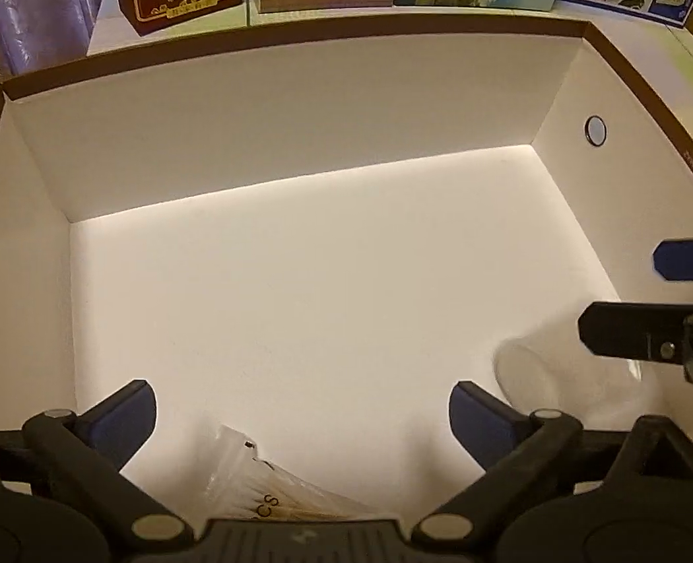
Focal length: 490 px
please estimate depth for the spot at 606,344
I need it in mm.

152 mm

How much distance separates the camera from the spot at 598,273? I need it in mm.

305 mm

closest to cam between the spot at 501,162 and the spot at 348,405?

the spot at 348,405

How far is the spot at 12,171 from me, looking through this camera? I need it in mm.

186 mm

The spot at 220,375 or the spot at 6,127: which one is farther away from the camera?

the spot at 220,375

